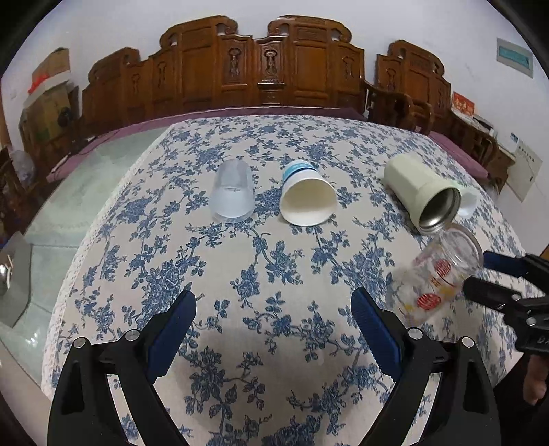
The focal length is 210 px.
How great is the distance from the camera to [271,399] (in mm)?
140

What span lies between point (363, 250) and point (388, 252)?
0.037m

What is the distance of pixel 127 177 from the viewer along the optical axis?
14.66 inches

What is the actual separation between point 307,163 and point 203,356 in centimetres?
27.7

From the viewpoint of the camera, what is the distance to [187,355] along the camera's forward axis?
0.162m

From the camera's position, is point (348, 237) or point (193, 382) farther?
point (348, 237)

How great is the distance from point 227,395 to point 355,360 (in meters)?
0.121

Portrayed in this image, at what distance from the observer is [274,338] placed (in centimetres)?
17.9

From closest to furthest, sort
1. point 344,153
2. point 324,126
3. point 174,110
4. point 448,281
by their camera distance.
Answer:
1. point 448,281
2. point 344,153
3. point 324,126
4. point 174,110

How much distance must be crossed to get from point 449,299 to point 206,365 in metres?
0.227

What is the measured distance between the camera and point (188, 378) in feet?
0.483

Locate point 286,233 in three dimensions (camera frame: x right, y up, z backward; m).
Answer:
(0.016, -0.001, -0.267)

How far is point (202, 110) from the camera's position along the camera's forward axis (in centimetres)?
111.9

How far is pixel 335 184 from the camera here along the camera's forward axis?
34.7 centimetres

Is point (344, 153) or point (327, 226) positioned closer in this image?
point (327, 226)

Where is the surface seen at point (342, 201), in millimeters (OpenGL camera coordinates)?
(106, 49, -315)

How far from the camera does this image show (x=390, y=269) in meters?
0.230
